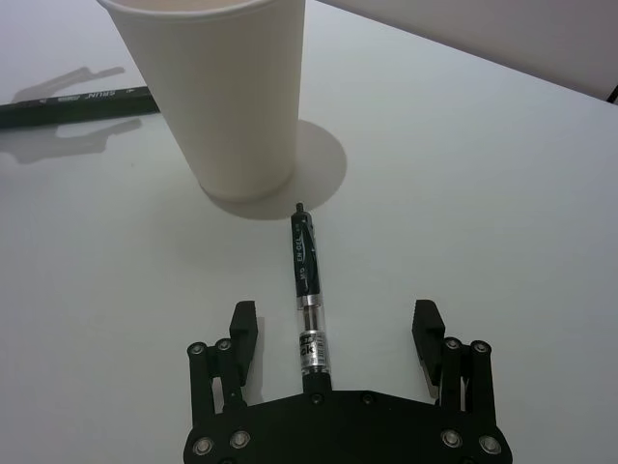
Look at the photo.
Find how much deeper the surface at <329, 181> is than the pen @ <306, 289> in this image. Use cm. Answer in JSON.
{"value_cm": 5.8}

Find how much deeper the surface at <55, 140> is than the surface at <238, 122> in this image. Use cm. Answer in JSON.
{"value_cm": 9.3}

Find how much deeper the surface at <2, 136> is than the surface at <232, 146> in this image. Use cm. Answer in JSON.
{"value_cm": 8.2}

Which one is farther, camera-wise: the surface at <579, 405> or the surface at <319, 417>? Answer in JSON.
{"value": "surface at <579, 405>"}

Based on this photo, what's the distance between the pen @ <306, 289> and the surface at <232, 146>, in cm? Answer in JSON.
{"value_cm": 7.9}

